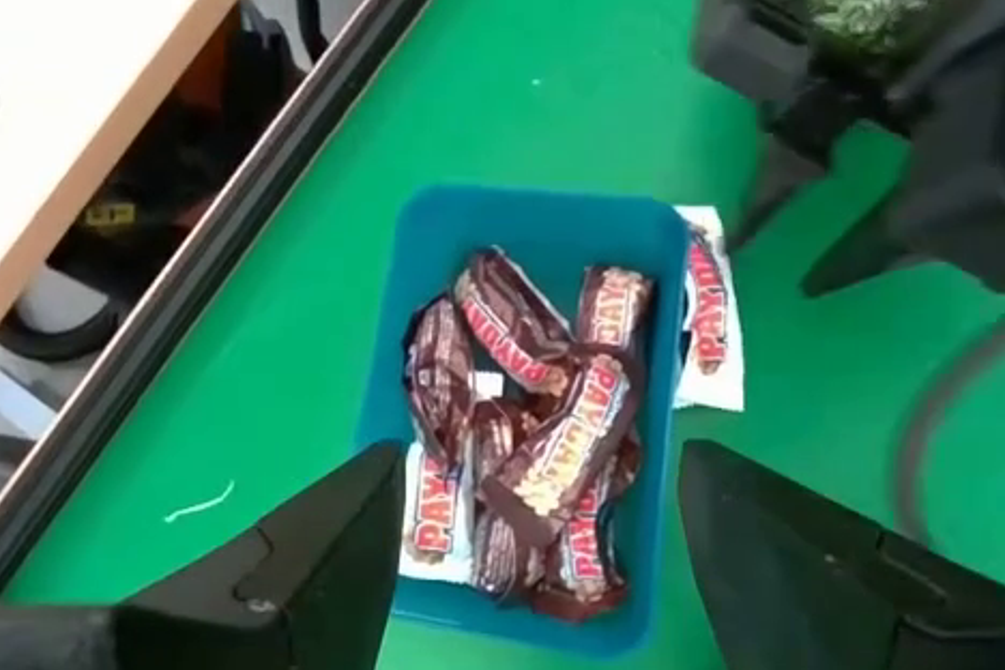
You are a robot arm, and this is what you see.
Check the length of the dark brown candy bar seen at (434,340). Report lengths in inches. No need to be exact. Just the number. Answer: 3
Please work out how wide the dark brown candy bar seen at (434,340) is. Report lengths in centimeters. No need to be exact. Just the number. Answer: 3
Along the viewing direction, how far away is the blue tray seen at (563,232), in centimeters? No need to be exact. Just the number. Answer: 32
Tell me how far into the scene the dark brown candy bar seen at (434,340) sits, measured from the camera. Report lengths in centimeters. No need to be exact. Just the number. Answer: 32
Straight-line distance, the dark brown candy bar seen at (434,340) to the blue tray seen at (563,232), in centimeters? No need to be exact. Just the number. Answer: 8
